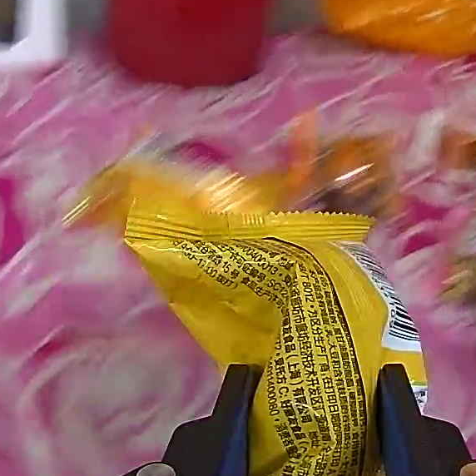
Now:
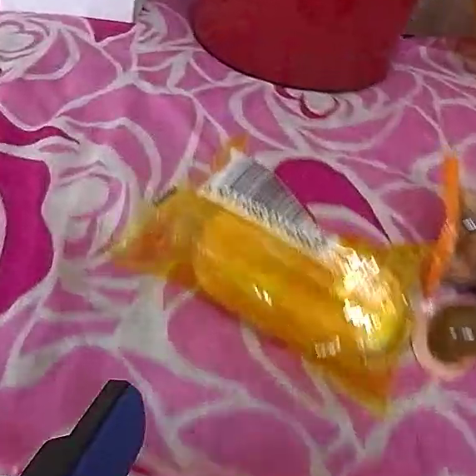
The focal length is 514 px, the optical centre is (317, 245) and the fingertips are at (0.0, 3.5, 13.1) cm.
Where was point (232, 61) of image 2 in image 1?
[145, 75]
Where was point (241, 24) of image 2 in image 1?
[145, 46]
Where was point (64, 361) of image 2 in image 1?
[50, 291]
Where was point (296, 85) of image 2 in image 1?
[195, 84]
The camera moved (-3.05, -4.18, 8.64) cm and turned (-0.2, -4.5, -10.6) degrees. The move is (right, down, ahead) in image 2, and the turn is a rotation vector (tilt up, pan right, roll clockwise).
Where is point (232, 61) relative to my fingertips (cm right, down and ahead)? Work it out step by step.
In image 1: (145, 75)
Lens distortion: too large to triangulate
Estimated depth ~ 27.8 cm
Right of the camera ~ -4.8 cm
Down from the camera ~ -10.6 cm
Offset = (right, down, depth) - fingertips = (-4.8, -10.6, 27.8) - (0.0, 3.5, 13.1) = (-4.8, -14.1, 14.7) cm
Between the fingers? no
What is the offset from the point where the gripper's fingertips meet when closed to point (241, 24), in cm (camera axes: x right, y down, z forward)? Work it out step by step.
In image 1: (145, 46)
Lens distortion: too large to triangulate
Estimated depth ~ 26.3 cm
Right of the camera ~ -4.2 cm
Down from the camera ~ -12.2 cm
Offset = (right, down, depth) - fingertips = (-4.2, -12.2, 26.3) - (0.0, 3.5, 13.1) = (-4.2, -15.7, 13.2) cm
Between the fingers? no
